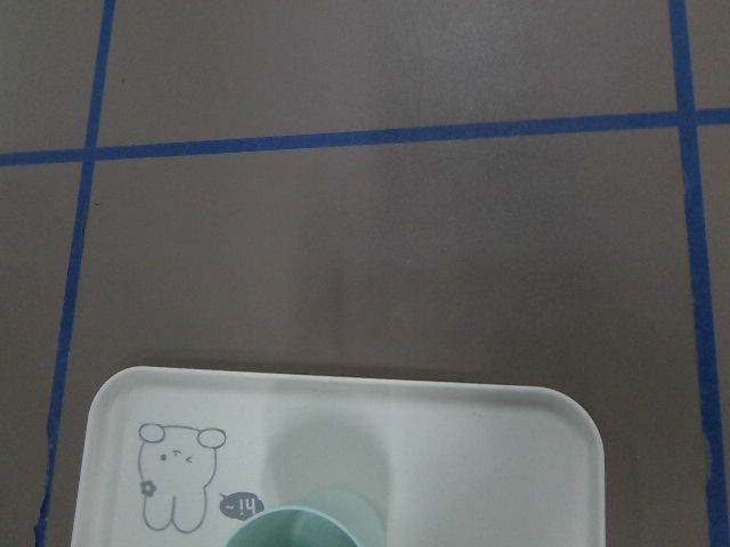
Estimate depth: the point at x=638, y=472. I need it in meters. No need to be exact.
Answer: around 0.29m
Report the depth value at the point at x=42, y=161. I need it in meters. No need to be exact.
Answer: around 0.39m
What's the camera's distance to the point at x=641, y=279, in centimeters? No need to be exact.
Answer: around 30cm
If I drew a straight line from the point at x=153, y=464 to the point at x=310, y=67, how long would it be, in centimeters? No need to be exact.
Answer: around 28cm
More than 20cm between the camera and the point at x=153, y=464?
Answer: yes
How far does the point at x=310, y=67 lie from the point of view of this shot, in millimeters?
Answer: around 364mm
